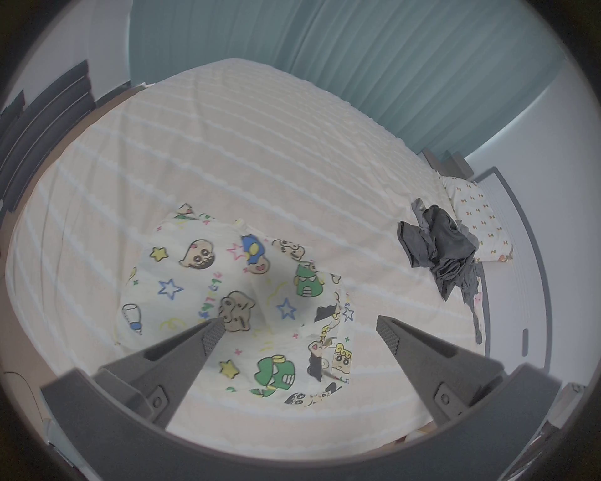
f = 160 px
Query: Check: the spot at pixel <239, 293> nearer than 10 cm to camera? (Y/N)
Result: N
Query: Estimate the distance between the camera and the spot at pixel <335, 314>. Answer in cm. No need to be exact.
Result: approx. 22 cm
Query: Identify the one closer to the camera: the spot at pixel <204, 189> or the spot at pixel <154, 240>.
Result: the spot at pixel <154, 240>
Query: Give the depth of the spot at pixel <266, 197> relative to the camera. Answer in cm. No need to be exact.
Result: approx. 29 cm
